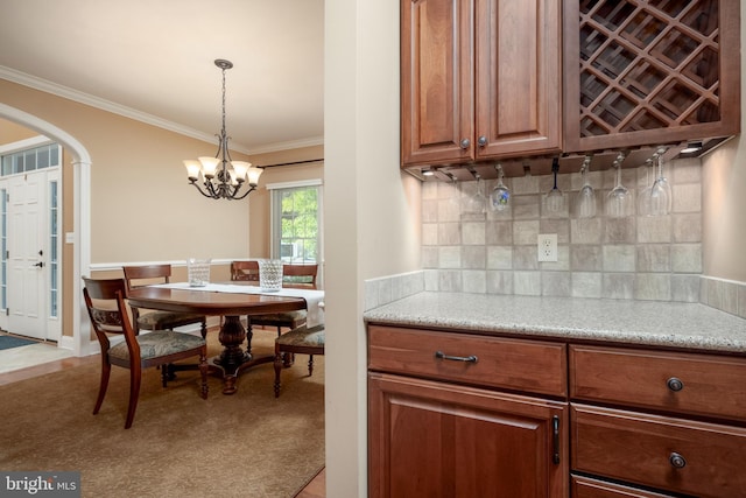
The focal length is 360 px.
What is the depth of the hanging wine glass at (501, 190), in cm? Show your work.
Opposite edges: (500, 164), (499, 211)
Real span ≈ 19.8 cm
Apparent span = √((500 - 499)² + (211 - 164)²) = 47 px
Depth = focal length · real span / apparent span = 360 · 19.8 / 47 = 151.7 cm
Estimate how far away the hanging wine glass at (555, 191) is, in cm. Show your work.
Opposite edges: (554, 156), (554, 214)
Real span ≈ 24.9 cm
Apparent span = 214 - 156 = 58 px
Depth = focal length · real span / apparent span = 360 · 24.9 / 58 = 154.6 cm
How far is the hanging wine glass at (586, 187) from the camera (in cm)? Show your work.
Opposite edges: (586, 155), (585, 218)
Real span ≈ 25.4 cm
Apparent span = √((586 - 585)² + (218 - 155)²) = 63 px
Depth = focal length · real span / apparent span = 360 · 25.4 / 63 = 145.1 cm
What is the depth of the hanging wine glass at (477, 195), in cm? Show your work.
Opposite edges: (476, 172), (476, 213)
Real span ≈ 19.4 cm
Apparent span = 213 - 172 = 41 px
Depth = focal length · real span / apparent span = 360 · 19.4 / 41 = 170.3 cm
